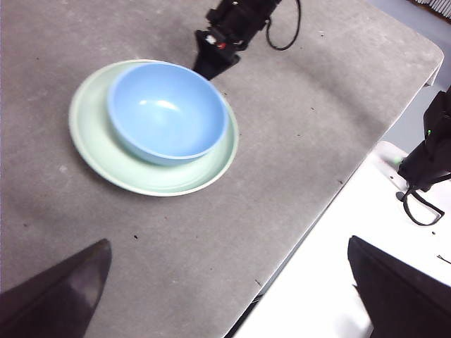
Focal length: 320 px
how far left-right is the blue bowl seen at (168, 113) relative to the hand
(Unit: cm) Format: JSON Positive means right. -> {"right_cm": -9.2}
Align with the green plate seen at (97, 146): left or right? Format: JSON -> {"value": "left"}
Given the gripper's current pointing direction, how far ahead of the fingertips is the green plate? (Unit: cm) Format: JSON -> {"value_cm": 28.1}
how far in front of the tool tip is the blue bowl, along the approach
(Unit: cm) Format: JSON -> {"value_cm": 35.9}
